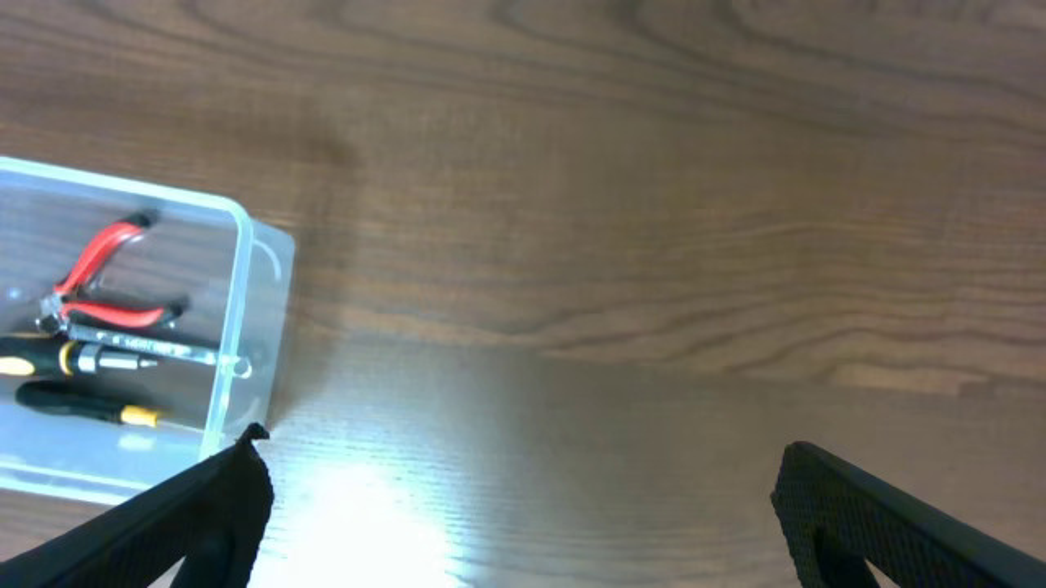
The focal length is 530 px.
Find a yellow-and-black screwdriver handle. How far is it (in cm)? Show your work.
Location: (35, 353)
Endpoints: (41, 335), (41, 376)
Size in pixels = 376 - 335 = 41 px
Real size ≈ 3.0 cm
Distance = focal length * real size / size in pixels = 530 * 3.0 / 41 = 38.8 cm
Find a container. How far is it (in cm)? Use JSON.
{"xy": [213, 260], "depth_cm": 40.2}
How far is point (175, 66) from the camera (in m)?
0.404
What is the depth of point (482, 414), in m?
0.400
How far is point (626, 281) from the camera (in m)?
0.401
